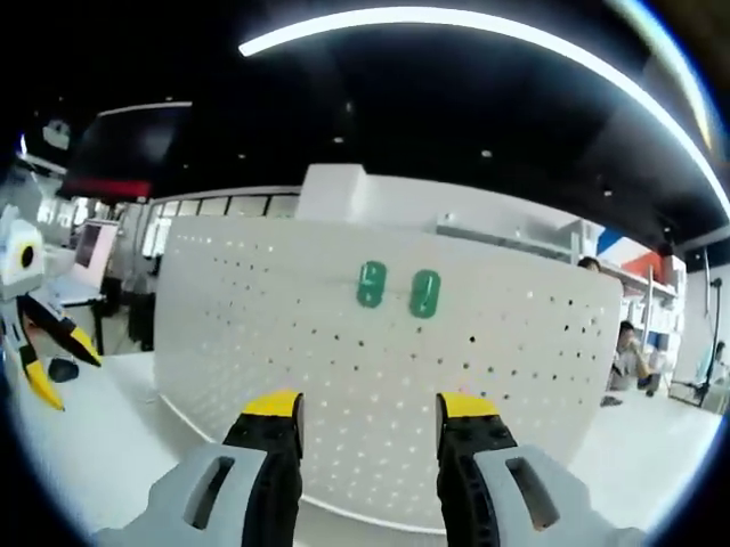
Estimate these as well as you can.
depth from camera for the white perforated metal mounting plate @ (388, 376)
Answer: 0.220 metres
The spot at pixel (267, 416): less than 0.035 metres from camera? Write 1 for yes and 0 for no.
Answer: 0
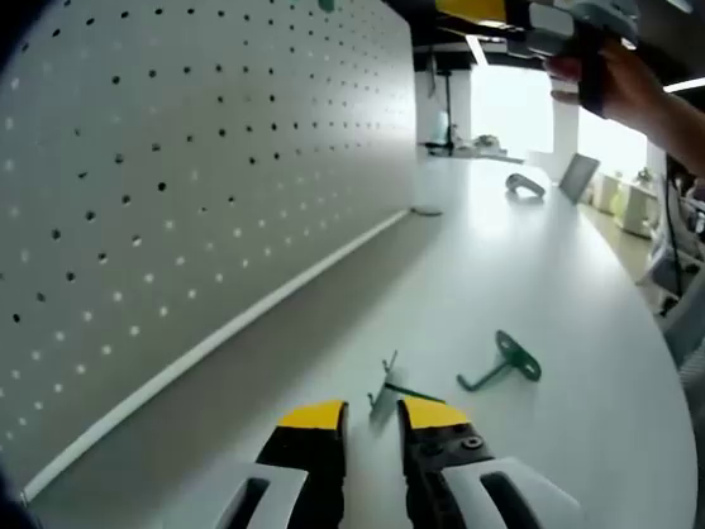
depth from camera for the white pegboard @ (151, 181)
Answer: 0.125 metres
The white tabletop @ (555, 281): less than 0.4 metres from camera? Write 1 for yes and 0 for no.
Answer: 1
